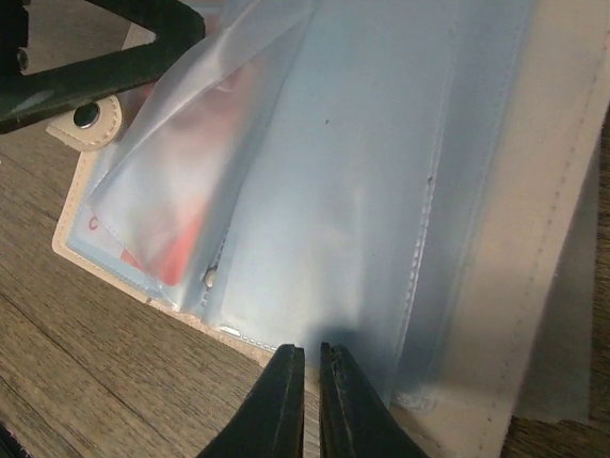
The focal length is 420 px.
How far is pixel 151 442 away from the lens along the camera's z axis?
12.8 centimetres

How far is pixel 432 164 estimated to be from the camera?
0.090 m

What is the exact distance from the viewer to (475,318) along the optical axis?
85mm

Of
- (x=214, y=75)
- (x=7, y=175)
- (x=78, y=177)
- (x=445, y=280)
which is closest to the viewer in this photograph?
(x=445, y=280)

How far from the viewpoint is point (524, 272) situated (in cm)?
8.3

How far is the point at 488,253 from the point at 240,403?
0.251 ft

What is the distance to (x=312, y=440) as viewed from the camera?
102 mm

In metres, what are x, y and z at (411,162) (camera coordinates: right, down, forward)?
(0.023, -0.015, 0.091)

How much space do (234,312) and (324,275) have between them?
30 mm

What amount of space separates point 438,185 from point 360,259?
23 mm

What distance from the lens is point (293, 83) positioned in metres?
0.110

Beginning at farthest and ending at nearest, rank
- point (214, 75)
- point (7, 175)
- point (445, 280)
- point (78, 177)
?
point (7, 175), point (78, 177), point (214, 75), point (445, 280)

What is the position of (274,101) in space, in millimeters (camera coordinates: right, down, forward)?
(-8, -34, 112)

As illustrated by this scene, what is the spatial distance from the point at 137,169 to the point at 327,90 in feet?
0.208

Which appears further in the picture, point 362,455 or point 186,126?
point 186,126

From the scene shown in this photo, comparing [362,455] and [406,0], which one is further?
[406,0]

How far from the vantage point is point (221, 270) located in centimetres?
11.6

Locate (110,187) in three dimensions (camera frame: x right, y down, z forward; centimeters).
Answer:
(-6.2, -1.3, 13.1)

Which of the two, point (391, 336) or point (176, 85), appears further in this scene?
point (176, 85)

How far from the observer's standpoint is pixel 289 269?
0.104 m

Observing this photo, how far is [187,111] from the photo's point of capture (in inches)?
4.75

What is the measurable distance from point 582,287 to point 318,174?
6.1 cm

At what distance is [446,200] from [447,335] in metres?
0.028
